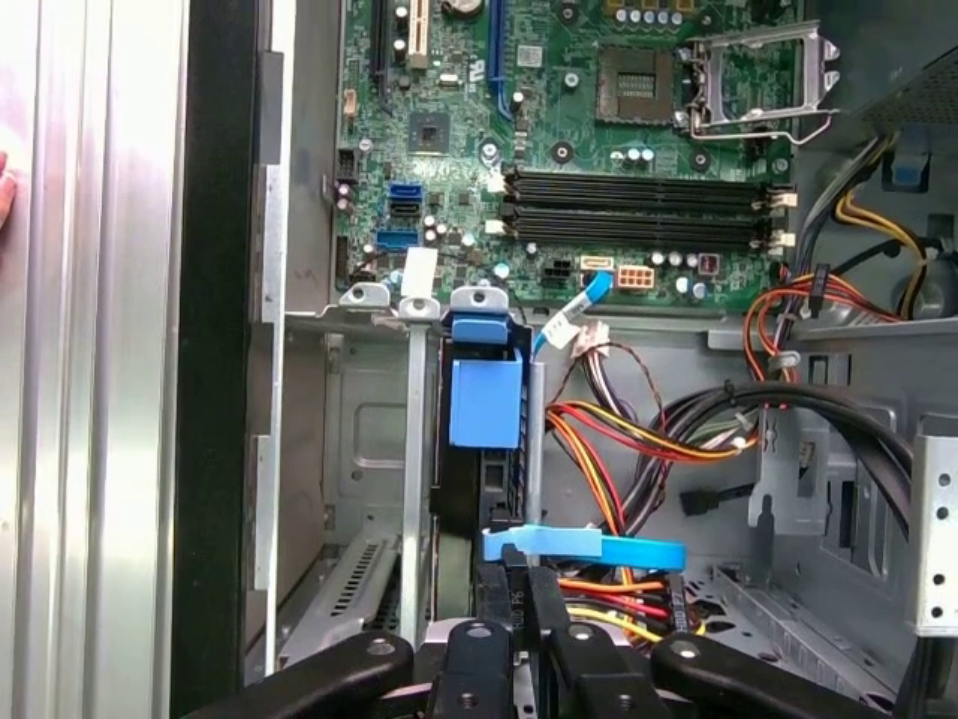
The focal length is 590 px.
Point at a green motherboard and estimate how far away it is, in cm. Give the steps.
Location: (490, 113)
Opposite edges: (338, 141), (789, 158)
Span in the image = √((789 − 338)² + (158 − 141)²) = 451 px
Physical span ≈ 24.2 cm
Distance = focal length × physical span / span in the image = 590 × 24.2 / 451 = 31.7 cm
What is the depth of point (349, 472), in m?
0.33
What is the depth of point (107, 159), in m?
0.31
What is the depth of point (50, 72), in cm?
32.3
